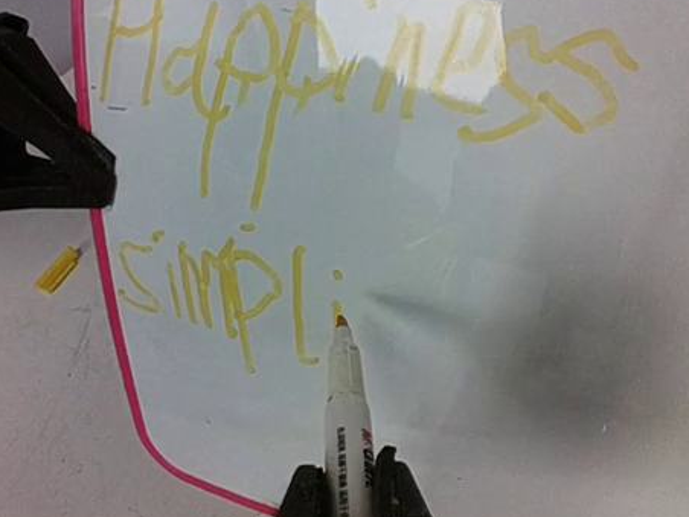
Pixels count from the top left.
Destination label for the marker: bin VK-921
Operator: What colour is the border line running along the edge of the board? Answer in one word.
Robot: Pink
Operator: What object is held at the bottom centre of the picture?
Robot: A marker pen
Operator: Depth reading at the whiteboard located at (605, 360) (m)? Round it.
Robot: 0.14
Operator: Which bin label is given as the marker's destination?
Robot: VK-921
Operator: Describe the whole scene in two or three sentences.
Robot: A black gripper holds a white marker against a whiteboard with a pink edge. The word "Happiness" is written in yellow across the top, and below it are the letters "simpli", which look unfinished. A small yellow cap lies off the board on the left, near another black object at the edge of the view.
